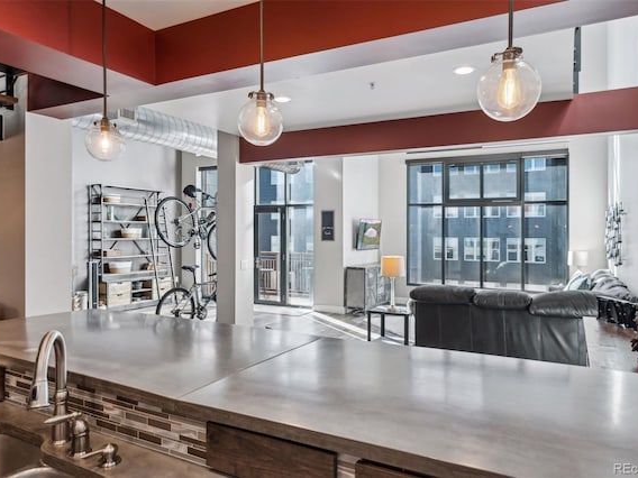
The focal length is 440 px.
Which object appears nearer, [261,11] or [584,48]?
[261,11]

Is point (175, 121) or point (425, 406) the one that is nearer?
point (425, 406)

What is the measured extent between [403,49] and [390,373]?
5.68 feet

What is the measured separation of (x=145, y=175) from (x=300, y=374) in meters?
8.83

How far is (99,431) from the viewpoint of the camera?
153 centimetres

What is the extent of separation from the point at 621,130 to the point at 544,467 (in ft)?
13.4

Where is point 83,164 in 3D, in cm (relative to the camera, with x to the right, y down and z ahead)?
(-431, -137, 815)

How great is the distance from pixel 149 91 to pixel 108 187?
6047mm

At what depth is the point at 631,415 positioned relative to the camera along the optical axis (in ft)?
3.53

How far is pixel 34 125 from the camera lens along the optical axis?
11.9 ft

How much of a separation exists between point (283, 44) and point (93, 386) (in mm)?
1956

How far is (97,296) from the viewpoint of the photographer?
7976 mm

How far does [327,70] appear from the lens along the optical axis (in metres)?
2.67

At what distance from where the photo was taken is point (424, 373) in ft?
4.77

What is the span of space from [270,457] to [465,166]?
8.94m

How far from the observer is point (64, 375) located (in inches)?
54.2

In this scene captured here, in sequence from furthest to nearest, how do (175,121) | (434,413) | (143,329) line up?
1. (175,121)
2. (143,329)
3. (434,413)

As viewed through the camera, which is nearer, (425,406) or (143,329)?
(425,406)

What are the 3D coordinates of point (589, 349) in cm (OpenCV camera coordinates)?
(182, 75, 294)

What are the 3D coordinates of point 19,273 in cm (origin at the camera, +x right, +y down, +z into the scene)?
(-239, 27, 356)

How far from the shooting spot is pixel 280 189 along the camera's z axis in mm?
9861

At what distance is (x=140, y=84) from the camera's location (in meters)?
2.99

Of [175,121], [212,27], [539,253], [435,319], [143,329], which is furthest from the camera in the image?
[539,253]
